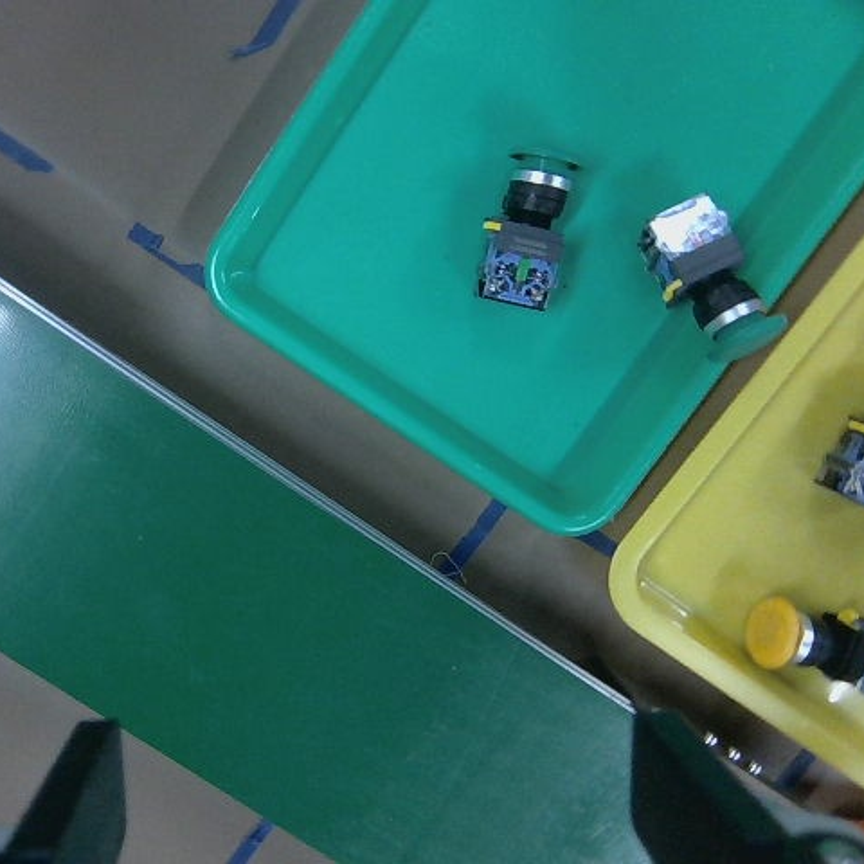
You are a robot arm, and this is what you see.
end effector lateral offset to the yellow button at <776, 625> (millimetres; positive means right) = +238
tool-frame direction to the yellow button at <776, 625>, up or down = down
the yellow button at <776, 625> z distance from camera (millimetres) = 450
